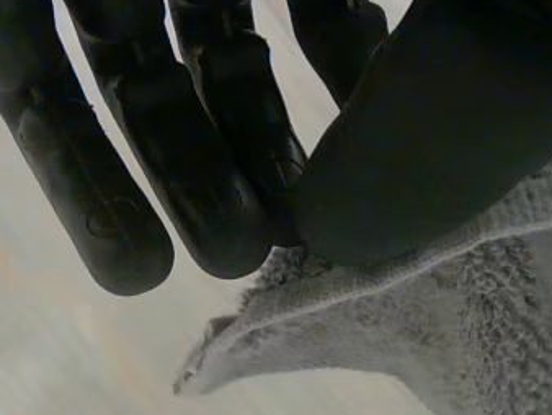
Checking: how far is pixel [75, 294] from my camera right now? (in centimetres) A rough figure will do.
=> roughly 55 cm
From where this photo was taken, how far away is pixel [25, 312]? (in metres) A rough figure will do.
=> roughly 0.54 m
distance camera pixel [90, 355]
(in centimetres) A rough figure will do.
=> roughly 54 cm
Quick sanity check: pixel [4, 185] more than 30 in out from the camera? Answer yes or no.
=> no
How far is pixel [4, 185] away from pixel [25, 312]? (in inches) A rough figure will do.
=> roughly 4 in
